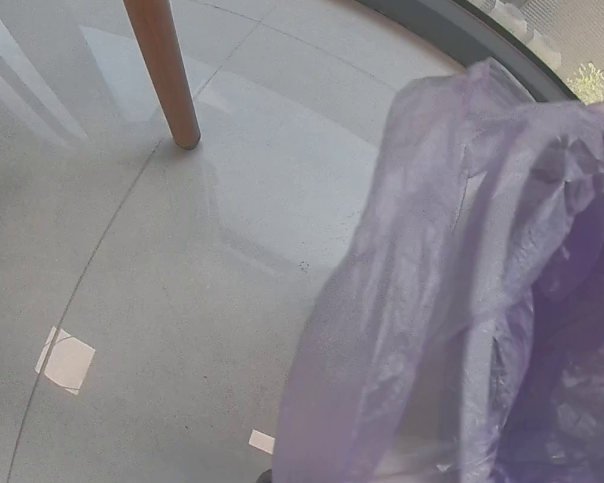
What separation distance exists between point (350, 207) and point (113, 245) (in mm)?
242

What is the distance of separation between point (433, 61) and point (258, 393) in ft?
1.630

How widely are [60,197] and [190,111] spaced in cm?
16.5

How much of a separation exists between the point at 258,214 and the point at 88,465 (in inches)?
12.22

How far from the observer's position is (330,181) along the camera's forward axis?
33.5 centimetres

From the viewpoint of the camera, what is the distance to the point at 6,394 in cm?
21.2

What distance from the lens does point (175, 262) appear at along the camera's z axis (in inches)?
11.11

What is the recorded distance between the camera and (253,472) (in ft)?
0.802

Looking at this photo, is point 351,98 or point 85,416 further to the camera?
point 351,98

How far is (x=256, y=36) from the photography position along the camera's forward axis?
368 millimetres

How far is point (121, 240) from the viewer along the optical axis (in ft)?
0.909

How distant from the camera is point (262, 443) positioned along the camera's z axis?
10.06 inches

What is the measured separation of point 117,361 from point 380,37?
0.516 meters

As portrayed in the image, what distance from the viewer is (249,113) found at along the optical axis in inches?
13.27

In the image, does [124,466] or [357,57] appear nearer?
[124,466]

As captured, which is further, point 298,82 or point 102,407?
point 298,82

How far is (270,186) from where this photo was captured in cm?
32.0

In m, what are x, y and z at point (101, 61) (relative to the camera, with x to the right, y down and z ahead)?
(-0.236, -0.235, 0.322)

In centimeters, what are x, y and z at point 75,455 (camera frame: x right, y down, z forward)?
(-22.8, 20.1, 21.2)

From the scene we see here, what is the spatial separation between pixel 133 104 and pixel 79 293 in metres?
0.213

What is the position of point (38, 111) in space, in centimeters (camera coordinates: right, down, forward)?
(-30.4, -17.4, 29.3)
